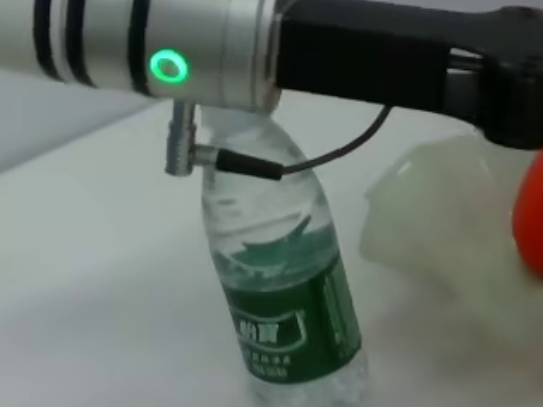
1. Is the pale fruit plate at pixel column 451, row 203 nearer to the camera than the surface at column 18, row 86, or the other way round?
The pale fruit plate at pixel column 451, row 203
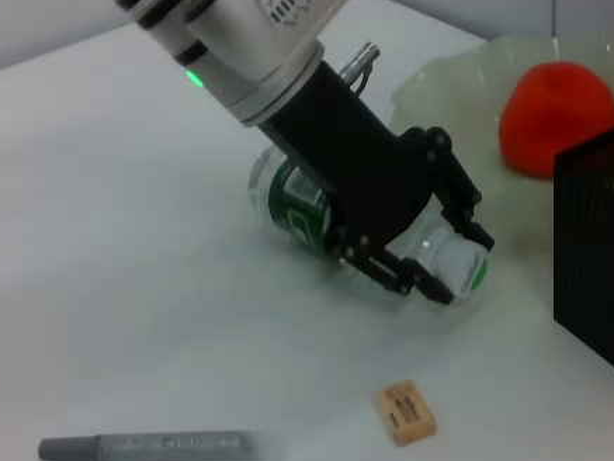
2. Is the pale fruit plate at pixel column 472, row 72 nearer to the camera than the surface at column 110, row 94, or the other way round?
The pale fruit plate at pixel column 472, row 72
